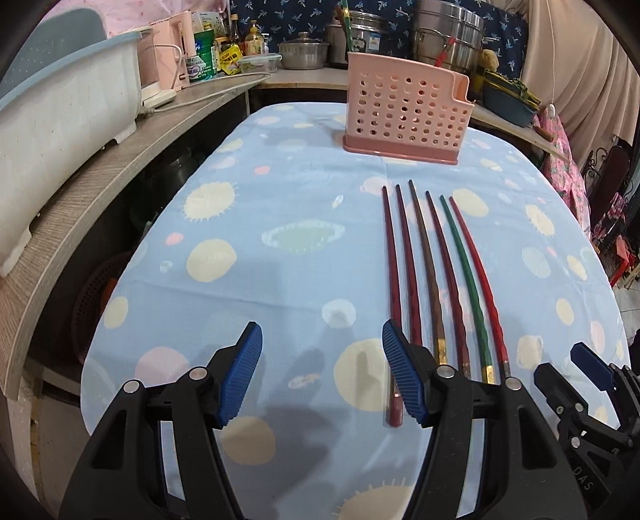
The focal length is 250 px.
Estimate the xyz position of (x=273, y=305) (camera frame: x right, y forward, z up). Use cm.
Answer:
(-3.5, 17.7, -3.4)

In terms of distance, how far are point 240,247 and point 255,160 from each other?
0.16 metres

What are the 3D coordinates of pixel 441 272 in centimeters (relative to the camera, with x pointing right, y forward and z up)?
(10.6, 19.8, -1.2)

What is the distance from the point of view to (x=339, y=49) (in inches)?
25.52

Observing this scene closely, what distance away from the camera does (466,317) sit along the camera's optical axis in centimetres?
17.0

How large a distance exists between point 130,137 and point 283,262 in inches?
13.68

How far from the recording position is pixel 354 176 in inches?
11.14

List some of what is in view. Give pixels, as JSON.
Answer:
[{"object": "green stick", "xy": [345, 9]}]

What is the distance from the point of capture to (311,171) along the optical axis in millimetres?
288

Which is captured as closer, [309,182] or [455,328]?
[455,328]

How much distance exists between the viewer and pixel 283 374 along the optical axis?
0.15m

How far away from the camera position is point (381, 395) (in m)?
0.14

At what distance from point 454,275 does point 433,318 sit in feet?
0.16

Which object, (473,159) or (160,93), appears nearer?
(473,159)

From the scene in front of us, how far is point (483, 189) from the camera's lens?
11.23 inches

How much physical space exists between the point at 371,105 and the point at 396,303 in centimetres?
25.3

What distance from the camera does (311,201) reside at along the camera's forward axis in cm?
25.1

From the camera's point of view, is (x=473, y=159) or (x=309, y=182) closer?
(x=309, y=182)
